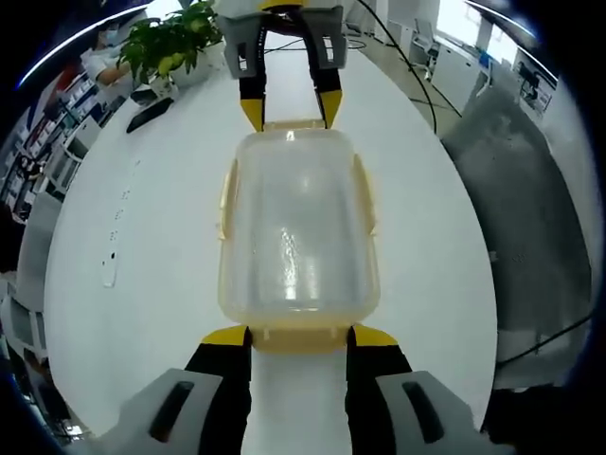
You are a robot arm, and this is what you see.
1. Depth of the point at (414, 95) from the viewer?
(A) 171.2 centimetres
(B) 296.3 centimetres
A
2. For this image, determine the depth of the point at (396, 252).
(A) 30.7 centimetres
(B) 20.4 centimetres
B
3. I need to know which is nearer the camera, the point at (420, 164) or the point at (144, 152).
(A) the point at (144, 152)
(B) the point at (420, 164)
B
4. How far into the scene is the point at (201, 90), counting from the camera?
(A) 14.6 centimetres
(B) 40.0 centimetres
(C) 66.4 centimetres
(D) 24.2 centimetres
B
